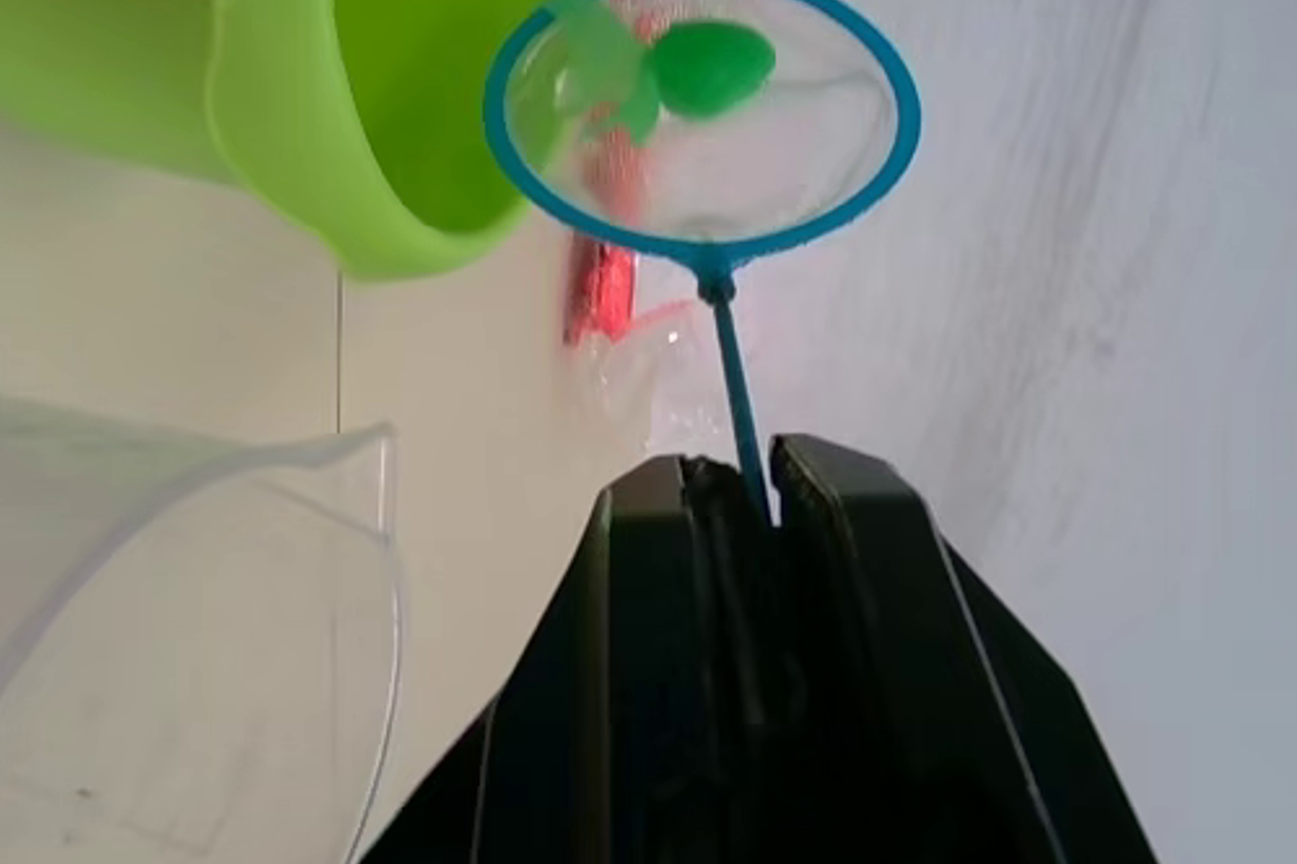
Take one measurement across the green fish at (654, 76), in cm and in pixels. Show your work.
True size: about 3.3 cm
Edges: (566, 60), (750, 95)
Apparent size = sqrt((750 - 566)^2 + (95 - 60)^2) = 187 px
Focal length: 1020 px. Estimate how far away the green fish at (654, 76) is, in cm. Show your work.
Distance from the camera = focal length * true size / apparent size = 1020 * 3.3 / 187 = 18.0 cm
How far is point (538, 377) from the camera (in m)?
0.479
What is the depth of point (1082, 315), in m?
0.698
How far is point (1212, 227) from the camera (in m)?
0.635
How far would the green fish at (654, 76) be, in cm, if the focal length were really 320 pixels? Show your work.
Distance from the camera = focal length * true size / apparent size = 320 * 3.3 / 187 = 5.6 cm
